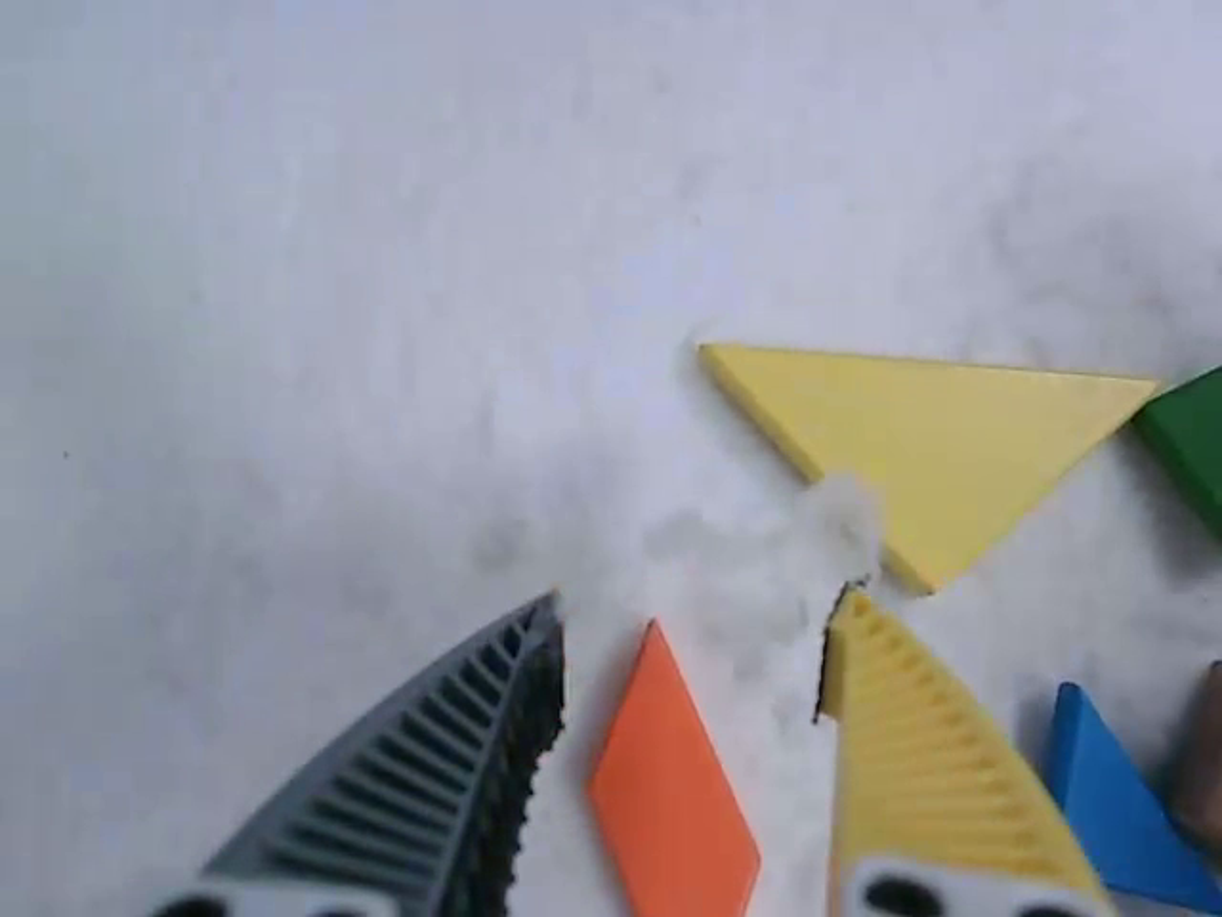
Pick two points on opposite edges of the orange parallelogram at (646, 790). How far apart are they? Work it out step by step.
True span ≈ 2.3 cm
Edge pixels: (594, 813), (718, 759)
Span in pixels = √((718 − 594)² + (813 − 759)²) = 135 px
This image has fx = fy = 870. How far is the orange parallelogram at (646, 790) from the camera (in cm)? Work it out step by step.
Distance from the camera = focal length × true span / span in pixels = 870 × 2.3 / 135 = 14.8 cm
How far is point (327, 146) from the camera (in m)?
0.18
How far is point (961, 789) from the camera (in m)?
0.09
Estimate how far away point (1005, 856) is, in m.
0.08
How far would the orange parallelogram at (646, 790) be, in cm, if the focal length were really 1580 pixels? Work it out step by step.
Distance from the camera = focal length × true span / span in pixels = 1580 × 2.3 / 135 = 26.9 cm
